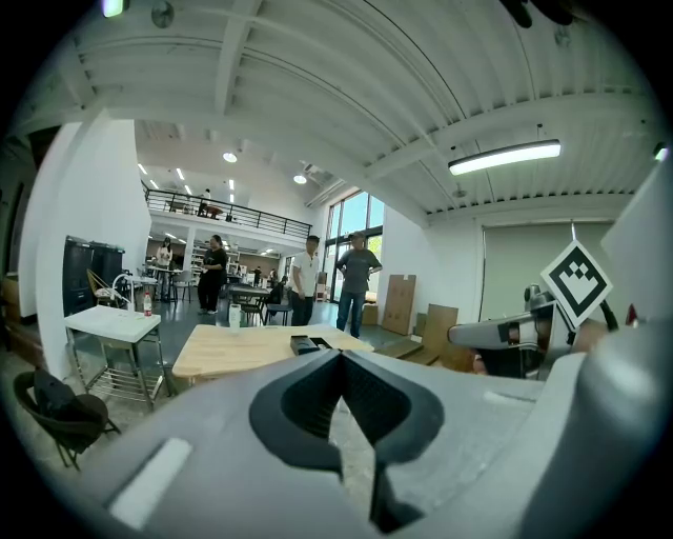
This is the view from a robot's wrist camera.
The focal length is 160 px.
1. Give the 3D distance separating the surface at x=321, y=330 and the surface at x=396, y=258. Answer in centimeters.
273.0 cm
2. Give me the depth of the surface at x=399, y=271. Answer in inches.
140.5 in
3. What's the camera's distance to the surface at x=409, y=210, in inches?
102.9 in
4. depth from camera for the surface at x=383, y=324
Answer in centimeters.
340.5 cm
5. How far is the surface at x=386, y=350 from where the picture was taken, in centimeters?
238.8 cm
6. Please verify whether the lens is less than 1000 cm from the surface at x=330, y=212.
yes
